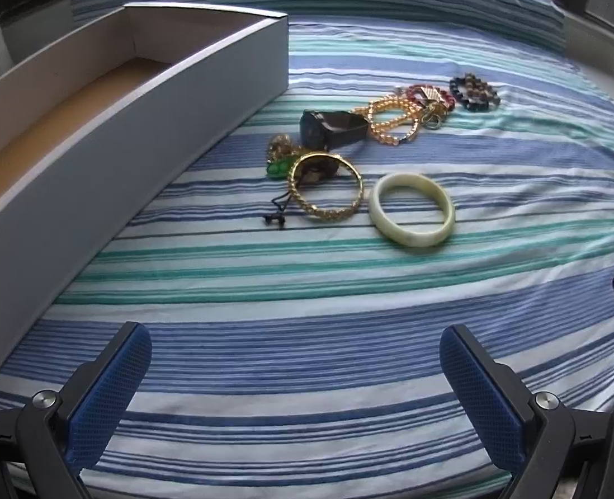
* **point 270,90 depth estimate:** 35.9 cm.
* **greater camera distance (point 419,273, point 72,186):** Point 419,273.
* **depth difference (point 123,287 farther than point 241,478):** 6.7 cm.
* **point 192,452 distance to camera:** 17.4 cm.
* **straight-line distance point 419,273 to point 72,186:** 25.9 cm.
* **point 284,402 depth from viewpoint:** 19.6 cm.
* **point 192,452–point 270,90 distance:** 35.5 cm.
